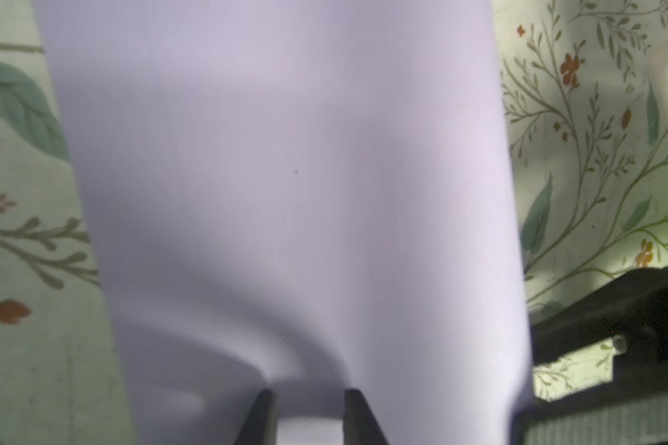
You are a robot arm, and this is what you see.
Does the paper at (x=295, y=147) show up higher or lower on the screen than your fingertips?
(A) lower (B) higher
B

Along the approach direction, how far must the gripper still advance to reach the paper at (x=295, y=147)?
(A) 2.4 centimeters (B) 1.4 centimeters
A

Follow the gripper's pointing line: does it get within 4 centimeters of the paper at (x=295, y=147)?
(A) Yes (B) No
B

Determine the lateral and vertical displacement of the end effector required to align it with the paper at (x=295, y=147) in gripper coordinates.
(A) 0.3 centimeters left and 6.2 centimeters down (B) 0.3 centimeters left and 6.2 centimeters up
B

